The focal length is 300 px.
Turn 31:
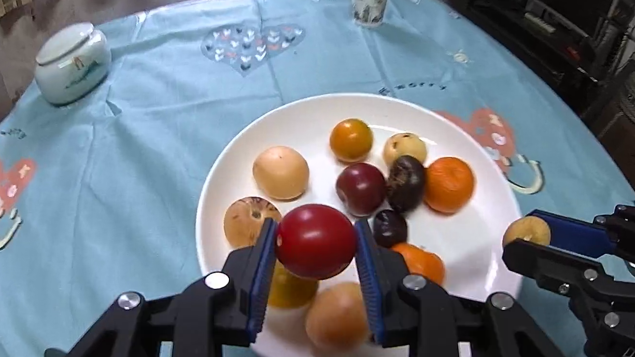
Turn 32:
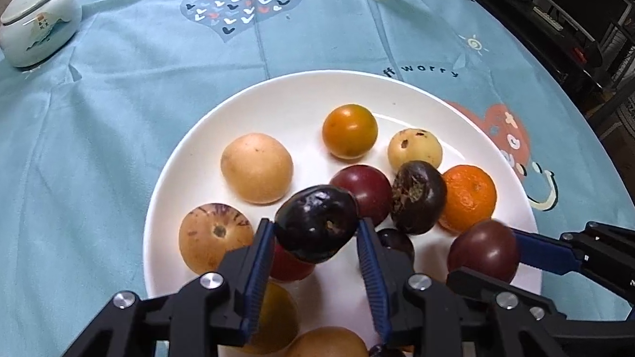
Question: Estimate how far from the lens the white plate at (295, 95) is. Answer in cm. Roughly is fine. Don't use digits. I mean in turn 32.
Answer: twenty-two centimetres

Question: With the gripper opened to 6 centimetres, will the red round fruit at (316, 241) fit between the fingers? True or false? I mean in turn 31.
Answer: true

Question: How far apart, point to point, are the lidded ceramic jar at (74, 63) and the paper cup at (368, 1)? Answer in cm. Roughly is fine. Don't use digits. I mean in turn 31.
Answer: forty-seven centimetres

